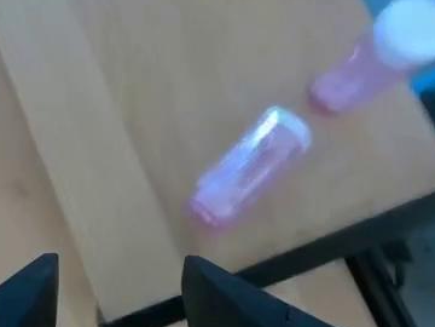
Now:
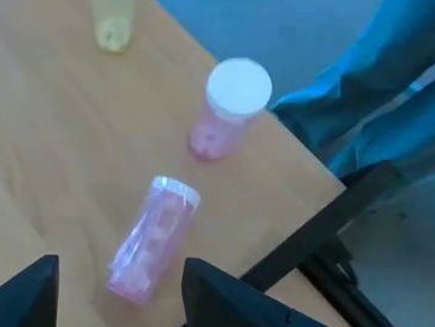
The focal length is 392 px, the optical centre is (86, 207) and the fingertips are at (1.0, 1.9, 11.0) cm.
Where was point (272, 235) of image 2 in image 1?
[368, 205]
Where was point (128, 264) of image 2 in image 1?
[214, 188]
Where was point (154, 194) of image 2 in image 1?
[265, 125]
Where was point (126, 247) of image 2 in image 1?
[217, 171]
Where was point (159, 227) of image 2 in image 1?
[259, 160]
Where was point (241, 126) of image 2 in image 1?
[397, 74]
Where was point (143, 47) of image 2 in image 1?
out of view
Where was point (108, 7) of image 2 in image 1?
out of view
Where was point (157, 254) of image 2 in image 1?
[248, 187]
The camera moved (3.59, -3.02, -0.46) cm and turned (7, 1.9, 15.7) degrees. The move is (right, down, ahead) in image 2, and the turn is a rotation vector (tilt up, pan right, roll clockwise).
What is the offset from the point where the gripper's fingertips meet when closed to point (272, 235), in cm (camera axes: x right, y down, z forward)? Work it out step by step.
Match in image 1: (368, 205)
Lens distortion: small
Corrected for the turn = (368, 205) rotated by (-7, -1.9, -15.7) degrees = (343, 179)
Shift in x = 343 - 272 = 71 px
Pixels from centre = 343 - 86 = 257 px
Depth = (focal length * move right - pixels from centre * move ahead) / shift = (392 * 3.59 - 257 * (-0.46)) / 71 = (1407.28 - (-118.22)) / 71 = 1525.5 / 71 = 21.5 cm
Right of the camera = (x - centre x) * depth / focal length = (272 - 86) * 21.5 / 392 = 10.2 cm
Down from the camera = (y - centre y) * depth / focal length = (235 - 207) * 21.5 / 392 = 1.5 cm
Offset = (right, down, depth) - fingertips = (10.2, 1.5, 21.5) - (1.0, 1.9, 11.0) = (9.2, -0.4, 10.5) cm
Is that point where the fingertips would close? no
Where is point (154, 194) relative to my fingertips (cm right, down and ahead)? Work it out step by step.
Match in image 1: (265, 125)
Lens distortion: small
Corrected for the turn = (265, 125) rotated by (-7, -1.9, -15.7) degrees = (224, 133)
Shift in x = 224 - 154 = 70 px
Pixels from centre = 224 - 86 = 138 px
Depth = (focal length * move right - pixels from centre * move ahead) / shift = (392 * 3.59 - 138 * (-0.46)) / 70 = (1407.28 - (-63.48)) / 70 = 1470.76 / 70 = 21.0 cm
Right of the camera = (x - centre x) * depth / focal length = (154 - 86) * 21.0 / 392 = 3.6 cm
Down from the camera = (y - centre y) * depth / focal length = (194 - 207) * 21.0 / 392 = -0.7 cm
Offset = (right, down, depth) - fingertips = (3.6, -0.7, 21.0) - (1.0, 1.9, 11.0) = (2.6, -2.6, 10.0) cm
Is that point where the fingertips would close? no
